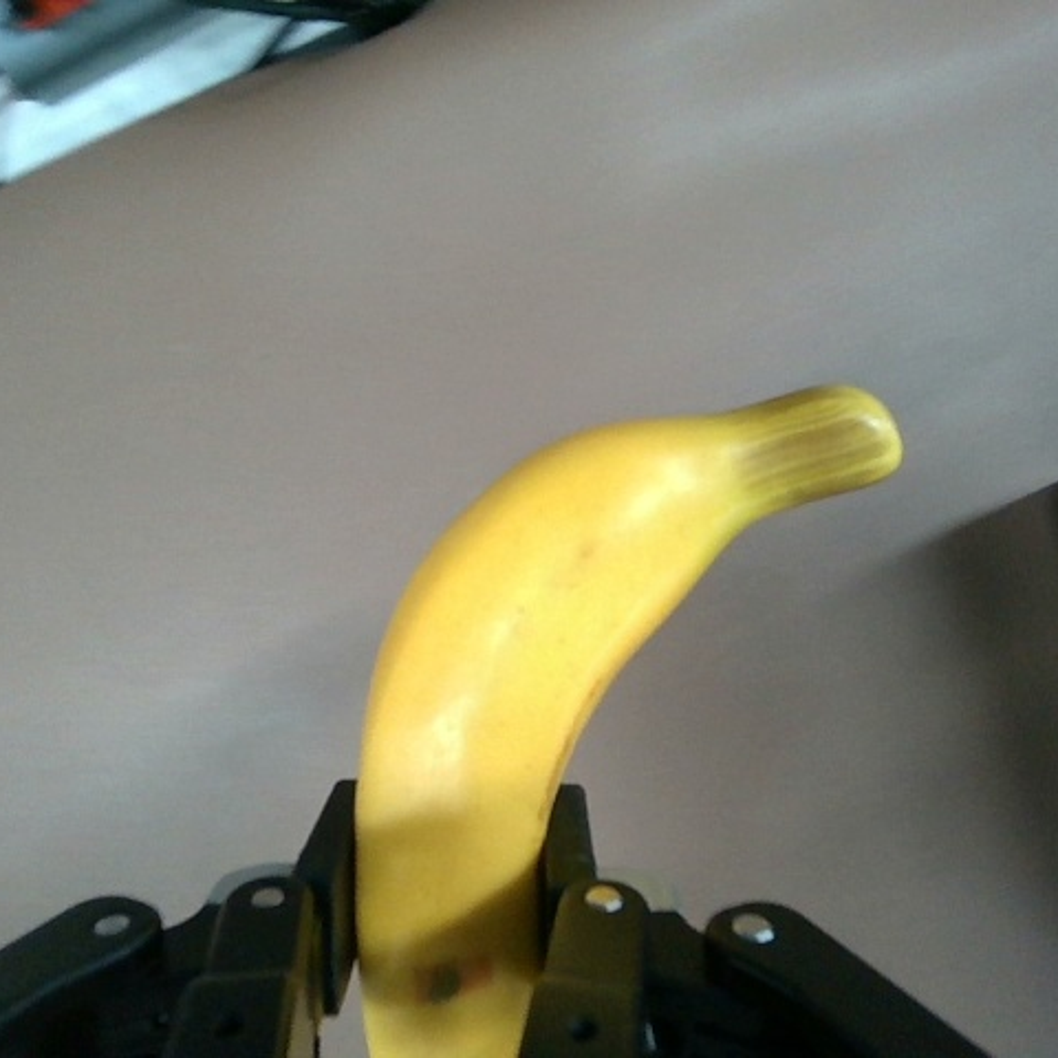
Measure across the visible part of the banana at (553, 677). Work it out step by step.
Real size ≈ 11.0 cm
Edges: (361, 975), (725, 412)
Size in pixels = √((725 − 361)² + (975 − 412)²) = 670 px
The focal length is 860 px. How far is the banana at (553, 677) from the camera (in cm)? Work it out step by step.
Depth = focal length × real size / size in pixels = 860 × 11.0 / 670 = 14.1 cm
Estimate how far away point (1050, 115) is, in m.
0.325
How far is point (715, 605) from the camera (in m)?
0.321
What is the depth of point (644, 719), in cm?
32.0
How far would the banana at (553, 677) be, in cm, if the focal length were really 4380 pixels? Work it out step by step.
Depth = focal length × real size / size in pixels = 4380 × 11.0 / 670 = 71.9 cm
